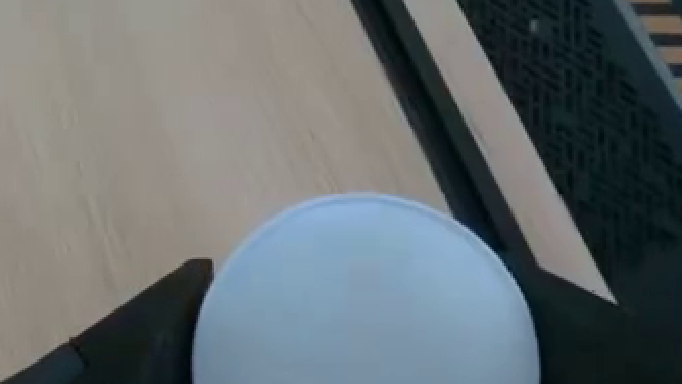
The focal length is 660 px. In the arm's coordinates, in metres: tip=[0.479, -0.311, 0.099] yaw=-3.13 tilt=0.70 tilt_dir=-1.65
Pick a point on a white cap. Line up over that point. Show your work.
White cap: pixel (366, 364)
Spot straight below the gripper: (351, 284)
Gap right in the image ≈ -0.003 m
Gap up in the image ≈ -0.015 m
Image right, in the arm's axes = (cos(yaw), sin(yaw)) = (cos(-3.13), sin(-3.13)) = (-1.000, -0.012)
Image up, in the arm's axes = (-sin(yaw), cos(yaw)) = (0.012, -1.000)
Move = gap right · image right + gap up · image up = -0.003 · (-1.000, -0.012) + (-0.015) · (0.012, -1.000) = (0.003, 0.015) m
Target = tip + move = (0.479, -0.311) + (0.003, 0.015) = (0.482, -0.296) m
Length of the move = √(0.003² + 0.015²) = 0.015 m
Lined up before moving (within 0.02 m)? 0.015 < 0.02, so yes
